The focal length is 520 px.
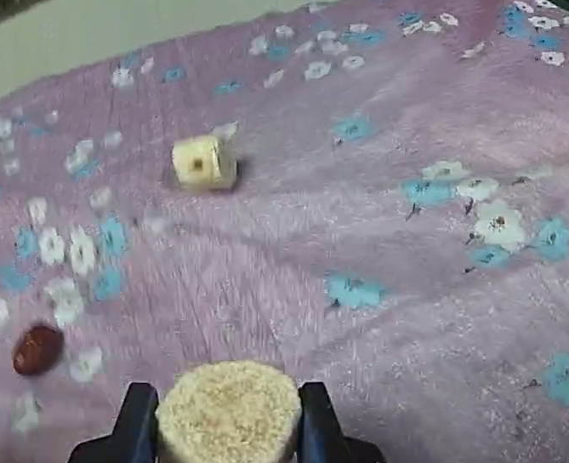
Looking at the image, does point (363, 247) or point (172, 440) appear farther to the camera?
point (363, 247)

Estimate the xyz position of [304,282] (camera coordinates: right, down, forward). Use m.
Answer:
(0.008, 0.021, 0.212)

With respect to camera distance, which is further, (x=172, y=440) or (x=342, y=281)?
(x=342, y=281)

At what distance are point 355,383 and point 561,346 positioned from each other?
0.256 ft

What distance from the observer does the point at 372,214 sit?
0.24 meters

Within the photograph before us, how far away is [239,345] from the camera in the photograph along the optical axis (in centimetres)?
20.4

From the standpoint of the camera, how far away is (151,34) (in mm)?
1168

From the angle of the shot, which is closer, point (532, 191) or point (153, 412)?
point (153, 412)

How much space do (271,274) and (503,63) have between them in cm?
22.3

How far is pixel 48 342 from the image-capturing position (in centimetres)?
21.9

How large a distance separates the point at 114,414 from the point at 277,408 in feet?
0.40

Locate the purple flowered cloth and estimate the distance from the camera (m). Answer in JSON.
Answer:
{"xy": [527, 386], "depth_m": 0.161}

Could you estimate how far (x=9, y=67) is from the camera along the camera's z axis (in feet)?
3.98

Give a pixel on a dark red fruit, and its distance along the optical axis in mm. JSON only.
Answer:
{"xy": [35, 350], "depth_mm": 214}

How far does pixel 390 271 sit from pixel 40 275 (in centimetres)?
19.3

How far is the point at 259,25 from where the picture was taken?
1.708ft

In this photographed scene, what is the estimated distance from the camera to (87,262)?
26.9 centimetres

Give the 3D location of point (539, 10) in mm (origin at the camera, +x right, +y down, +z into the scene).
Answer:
(212, -181, 365)

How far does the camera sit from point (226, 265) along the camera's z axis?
228mm
